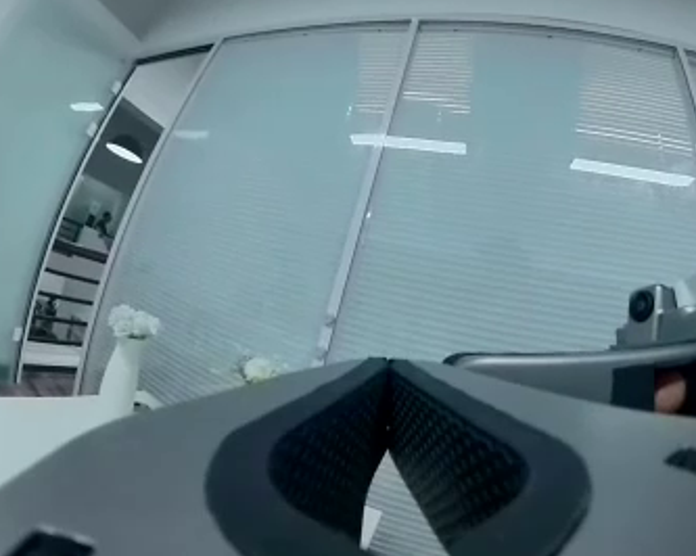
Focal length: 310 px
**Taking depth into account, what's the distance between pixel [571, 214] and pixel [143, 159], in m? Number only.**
2.733

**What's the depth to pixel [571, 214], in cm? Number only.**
74.3

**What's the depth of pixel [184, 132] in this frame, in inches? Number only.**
51.9

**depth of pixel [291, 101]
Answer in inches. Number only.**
44.8

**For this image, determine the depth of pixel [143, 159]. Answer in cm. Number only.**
214.1

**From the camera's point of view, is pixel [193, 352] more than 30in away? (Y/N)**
Y

